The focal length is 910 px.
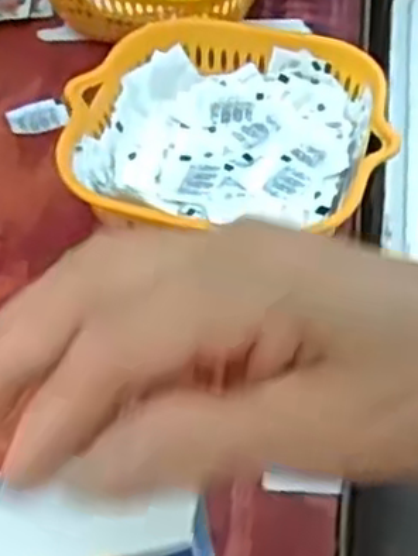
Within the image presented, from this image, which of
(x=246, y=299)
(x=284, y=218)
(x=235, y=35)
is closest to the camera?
(x=246, y=299)

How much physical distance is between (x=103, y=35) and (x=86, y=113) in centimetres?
12.4

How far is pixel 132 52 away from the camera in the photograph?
450mm

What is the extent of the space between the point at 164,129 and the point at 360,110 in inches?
3.83

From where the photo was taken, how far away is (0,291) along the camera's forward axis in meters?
0.429

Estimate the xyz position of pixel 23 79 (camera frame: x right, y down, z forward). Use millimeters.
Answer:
(-108, -115, 524)

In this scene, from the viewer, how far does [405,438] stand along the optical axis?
0.208m

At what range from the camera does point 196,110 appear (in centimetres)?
45.2

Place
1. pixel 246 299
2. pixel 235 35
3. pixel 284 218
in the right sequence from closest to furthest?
pixel 246 299 < pixel 284 218 < pixel 235 35

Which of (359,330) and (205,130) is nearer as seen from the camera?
(359,330)

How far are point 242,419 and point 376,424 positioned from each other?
3.0 cm

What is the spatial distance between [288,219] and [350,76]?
84 mm

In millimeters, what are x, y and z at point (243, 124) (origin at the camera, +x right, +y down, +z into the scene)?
(17, -75, 440)

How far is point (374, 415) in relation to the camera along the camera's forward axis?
0.206 m

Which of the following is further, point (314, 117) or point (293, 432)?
point (314, 117)

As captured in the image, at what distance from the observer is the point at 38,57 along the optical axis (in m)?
0.539

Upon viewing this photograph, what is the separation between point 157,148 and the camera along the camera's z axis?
442mm

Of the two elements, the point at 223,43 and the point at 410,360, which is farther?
the point at 223,43

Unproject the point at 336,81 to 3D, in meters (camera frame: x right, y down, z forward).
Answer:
(0.063, -0.098, 0.443)

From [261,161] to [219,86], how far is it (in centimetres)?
6.1

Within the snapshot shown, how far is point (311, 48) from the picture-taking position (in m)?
0.442

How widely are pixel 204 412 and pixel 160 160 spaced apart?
245 millimetres

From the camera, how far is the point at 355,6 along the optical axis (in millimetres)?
545
